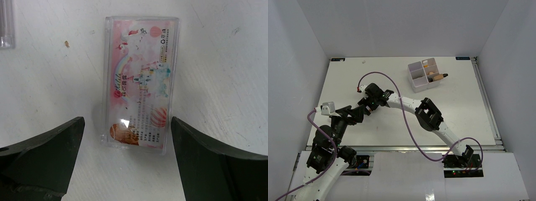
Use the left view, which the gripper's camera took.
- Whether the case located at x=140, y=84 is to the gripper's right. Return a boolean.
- true
